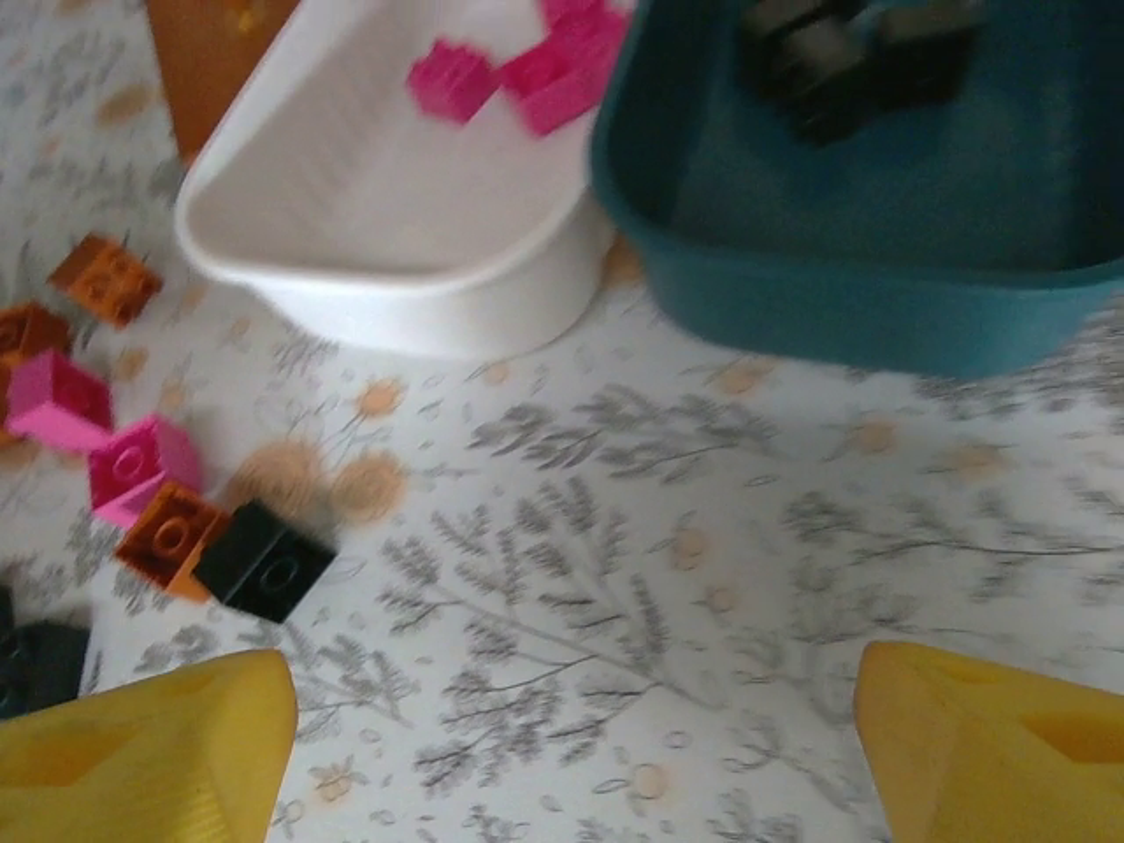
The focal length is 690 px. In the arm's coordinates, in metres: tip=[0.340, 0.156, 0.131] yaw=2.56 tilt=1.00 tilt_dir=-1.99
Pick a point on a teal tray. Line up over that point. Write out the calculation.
Teal tray: pixel (945, 241)
Going straight down, the gripper lands at: (676, 754)
Offset right in the picture ≈ 0.112 m
Offset up in the picture ≈ 0.157 m
Picture right, in the arm's axes = (cos(yaw), sin(yaw)) = (cos(2.56), sin(2.56)) = (-0.836, 0.549)
Picture up, in the arm's axes = (-sin(yaw), cos(yaw)) = (-0.549, -0.836)
Move = offset right · picture right + offset up · picture up = 0.112 · (-0.836, 0.549) + 0.157 · (-0.549, -0.836) = (-0.180, -0.070) m
Target = tip + move = (0.340, 0.156) + (-0.180, -0.070) = (0.160, 0.086) m
Distance to move = √((-0.180)² + (-0.070)²) = 0.193 m
Lined up to begin with (within 0.02 m)? 0.193 ≥ 0.02, so no
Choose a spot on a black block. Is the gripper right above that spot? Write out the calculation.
Black block: pixel (264, 562)
Going straight down, the gripper lands at: (676, 754)
Offset right in the picture ≈ -0.124 m
Offset up in the picture ≈ 0.059 m
Picture right, in the arm's axes = (cos(yaw), sin(yaw)) = (cos(2.56), sin(2.56)) = (-0.836, 0.549)
Picture up, in the arm's axes = (-sin(yaw), cos(yaw)) = (-0.549, -0.836)
Move = offset right · picture right + offset up · picture up = -0.124 · (-0.836, 0.549) + 0.059 · (-0.549, -0.836) = (0.071, -0.117) m
Target = tip + move = (0.340, 0.156) + (0.071, -0.117) = (0.411, 0.039) m
Distance to move = √(0.071² + (-0.117)²) = 0.137 m
Lined up (within 0.02 m)? 0.137 ≥ 0.02, so no
